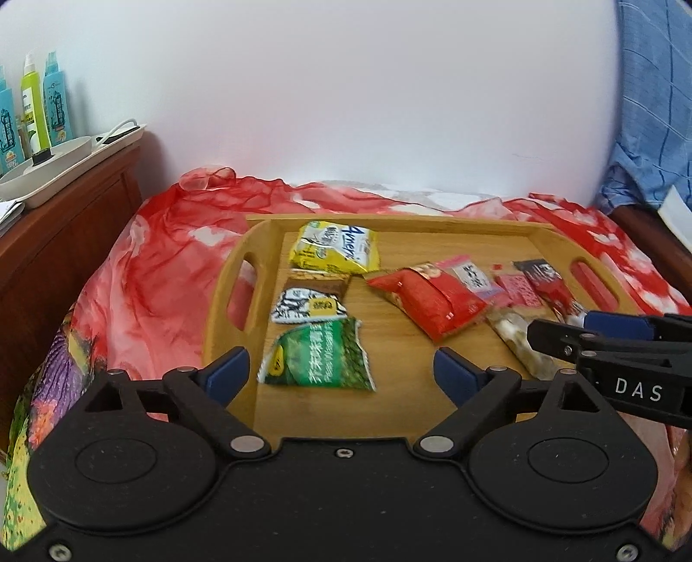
Question: Which one is closer to the lens, the wooden tray at (268,242) or the green wasabi pea pack at (318,357), in this image?
Answer: The green wasabi pea pack is in front.

Question: What distance is the point at (486,357) from the camera at, in cm?
Answer: 21.5 cm from the camera.

Question: distance from camera to the black-and-white pack at (309,305), in cm?
Answer: That's 23.3 cm.

Question: How much distance separates the camera from the point at (379,191), in cm?
Answer: Maybe 48.8 cm.

